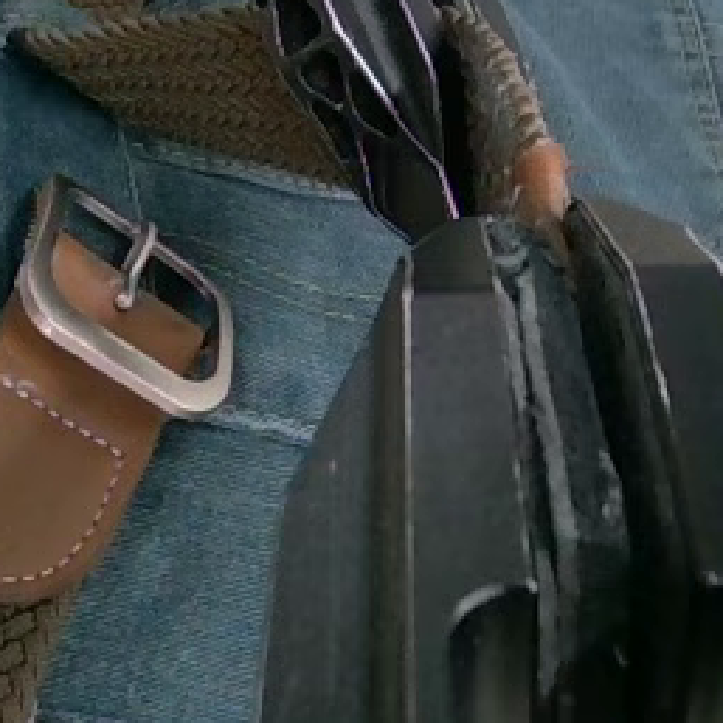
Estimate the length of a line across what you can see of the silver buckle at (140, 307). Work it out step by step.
Actual size ≈ 3.9 cm
Edge pixels: (33, 242), (232, 364)
Size in the image = √((232 - 33)² + (364 - 242)²) = 233 px
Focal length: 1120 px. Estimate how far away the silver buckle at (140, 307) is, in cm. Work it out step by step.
Distance = focal length · actual size / size in the image = 1120 · 3.9 / 233 = 18.7 cm
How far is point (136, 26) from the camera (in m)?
0.201
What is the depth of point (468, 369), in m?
0.066
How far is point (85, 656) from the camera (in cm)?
17.1
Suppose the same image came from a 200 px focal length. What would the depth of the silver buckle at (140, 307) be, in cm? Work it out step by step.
Distance = focal length · actual size / size in the image = 200 · 3.9 / 233 = 3.3 cm
